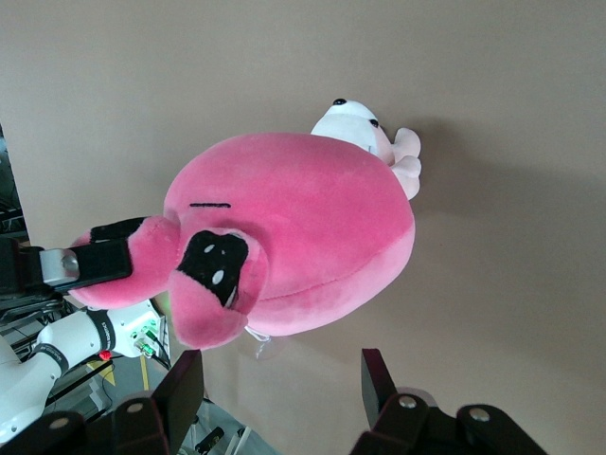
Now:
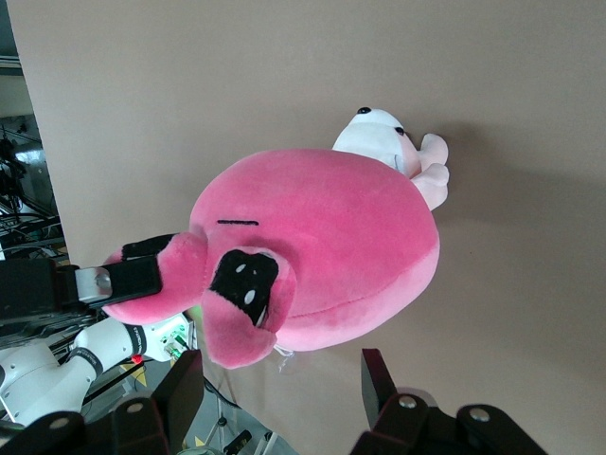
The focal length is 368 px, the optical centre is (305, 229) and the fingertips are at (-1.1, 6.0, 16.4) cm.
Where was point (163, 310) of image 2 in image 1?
[133, 294]
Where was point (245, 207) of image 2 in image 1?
[218, 189]
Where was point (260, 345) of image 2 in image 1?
[229, 326]
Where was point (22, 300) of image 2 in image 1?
out of view
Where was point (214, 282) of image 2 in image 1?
[182, 262]
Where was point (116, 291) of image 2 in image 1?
[84, 274]
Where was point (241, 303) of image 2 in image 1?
[209, 283]
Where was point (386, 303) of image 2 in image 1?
[361, 286]
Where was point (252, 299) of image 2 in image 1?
[220, 279]
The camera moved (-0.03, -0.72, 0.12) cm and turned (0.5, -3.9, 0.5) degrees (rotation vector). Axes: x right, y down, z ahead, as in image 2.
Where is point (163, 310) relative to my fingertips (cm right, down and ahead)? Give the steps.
Same point in image 1: (133, 294)
Lens distortion: small
With the camera's turn undone = (133, 294) rotated by (-0.5, 3.9, -0.5) degrees = (163, 297)
Shift in y = 297 - 310 = -13 px
Pixels from centre = 297 - 229 = 68 px
Depth = (focal length * move down - pixels from centre * move ahead) / shift = (368 * (-0.72) - 68 * 0.12) / (-13) = (-264.96 - 8.16) / (-13) = -273.12 / (-13) = 21.0 cm
Right of the camera = (x - centre x) * depth / focal length = (163 - 305) * 21.0 / 368 = -8.1 cm
Down from the camera = (y - centre y) * depth / focal length = (310 - 229) * 21.0 / 368 = 4.6 cm
Offset = (right, down, depth) - fingertips = (-8.1, 4.6, 21.0) - (-1.1, 6.0, 16.4) = (-7.0, -1.4, 4.6) cm
If I closed now, would that point be between the fingertips? no
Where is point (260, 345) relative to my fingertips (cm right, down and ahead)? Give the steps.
Same point in image 1: (229, 326)
Lens distortion: small
With the camera's turn undone = (229, 326) rotated by (-0.5, 3.9, -0.5) degrees = (255, 329)
Shift in y = 329 - 345 = -16 px
Pixels from centre = 329 - 229 = 100 px
Depth = (focal length * move down - pixels from centre * move ahead) / shift = (368 * (-0.72) - 100 * 0.12) / (-16) = (-264.96 - 12) / (-16) = -276.96 / (-16) = 17.3 cm
Right of the camera = (x - centre x) * depth / focal length = (260 - 305) * 17.3 / 368 = -2.1 cm
Down from the camera = (y - centre y) * depth / focal length = (345 - 229) * 17.3 / 368 = 5.5 cm
Offset = (right, down, depth) - fingertips = (-2.1, 5.5, 17.3) - (-1.1, 6.0, 16.4) = (-1.0, -0.5, 0.9) cm
If I closed now, would that point be between the fingertips? maybe
